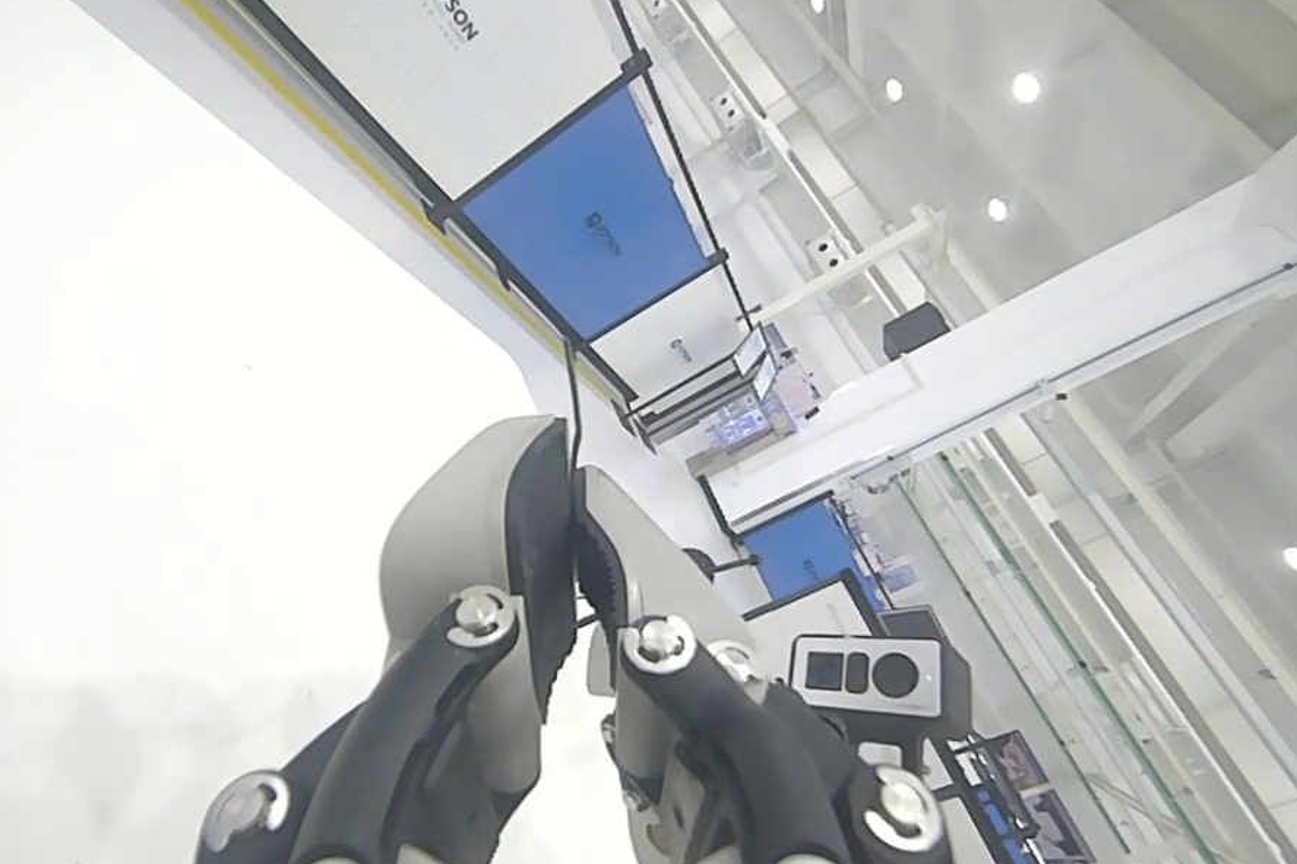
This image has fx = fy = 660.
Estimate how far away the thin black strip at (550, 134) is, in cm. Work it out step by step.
Real span ≈ 88.4 cm
Edges: (460, 207), (648, 57)
Span in the image = sqrt((648 - 460)^2 + (207 - 57)^2) = 241 px
Distance from the camera = focal length * real span / span in the image = 660 * 88.4 / 241 = 242.1 cm
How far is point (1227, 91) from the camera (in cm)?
293.0
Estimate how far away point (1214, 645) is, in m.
3.963
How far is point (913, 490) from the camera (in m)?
4.967
